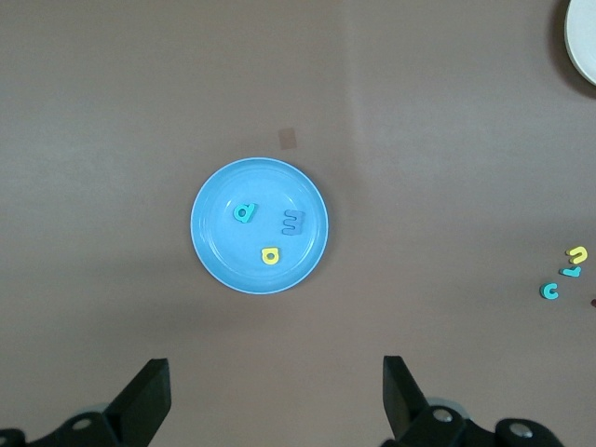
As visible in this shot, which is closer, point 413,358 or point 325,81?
point 325,81

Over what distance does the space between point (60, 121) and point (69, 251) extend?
0.638 feet

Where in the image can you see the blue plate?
(218, 247)

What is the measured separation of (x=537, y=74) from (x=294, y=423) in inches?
25.50

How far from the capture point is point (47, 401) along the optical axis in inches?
22.42

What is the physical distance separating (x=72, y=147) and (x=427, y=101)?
0.53 m

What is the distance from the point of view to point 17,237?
54.4 centimetres

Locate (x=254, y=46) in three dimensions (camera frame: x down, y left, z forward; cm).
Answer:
(-26.2, 6.7, 51.8)

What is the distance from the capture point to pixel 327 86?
52.5 centimetres

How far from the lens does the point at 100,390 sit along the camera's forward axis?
56.8 cm

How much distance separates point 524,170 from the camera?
53.8 centimetres

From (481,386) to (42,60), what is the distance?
82.9 cm

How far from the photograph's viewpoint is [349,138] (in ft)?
1.75

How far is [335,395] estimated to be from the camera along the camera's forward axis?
0.57 m

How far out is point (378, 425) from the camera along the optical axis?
576mm

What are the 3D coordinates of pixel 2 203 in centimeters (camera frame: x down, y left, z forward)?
(-3.6, 45.0, 53.9)
